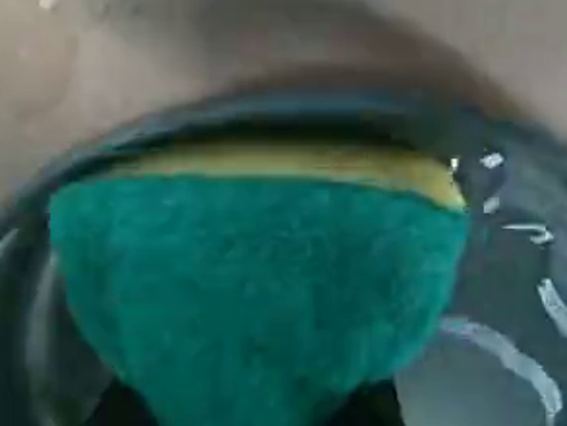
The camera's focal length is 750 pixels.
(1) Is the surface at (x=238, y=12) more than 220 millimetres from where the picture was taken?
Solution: No.
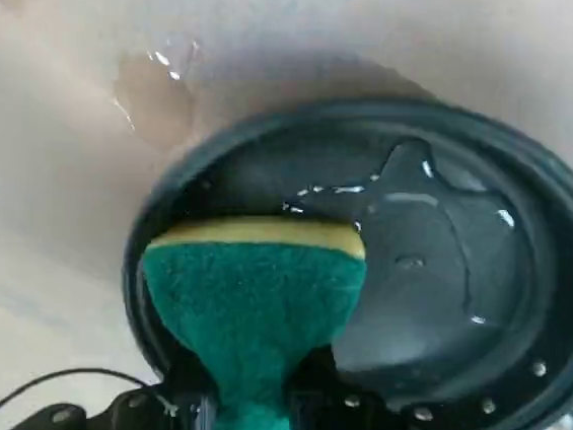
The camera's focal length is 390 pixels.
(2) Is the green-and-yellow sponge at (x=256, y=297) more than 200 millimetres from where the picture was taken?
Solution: No.
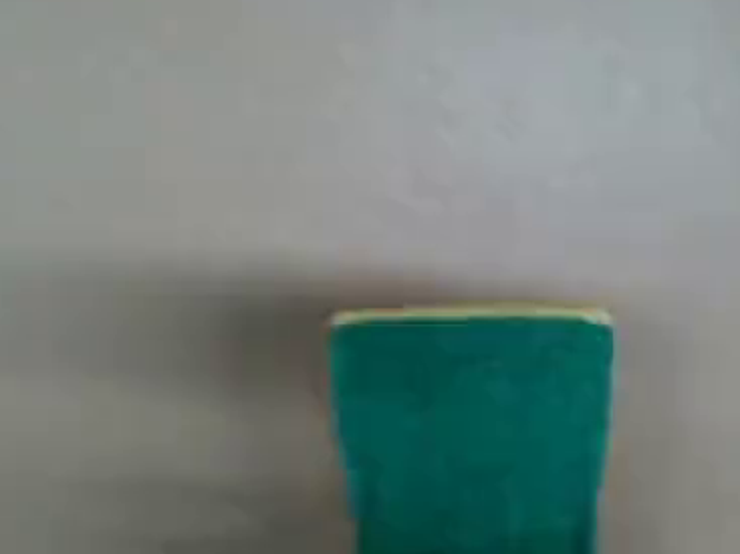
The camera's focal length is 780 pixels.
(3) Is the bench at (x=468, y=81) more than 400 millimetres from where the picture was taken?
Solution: No.
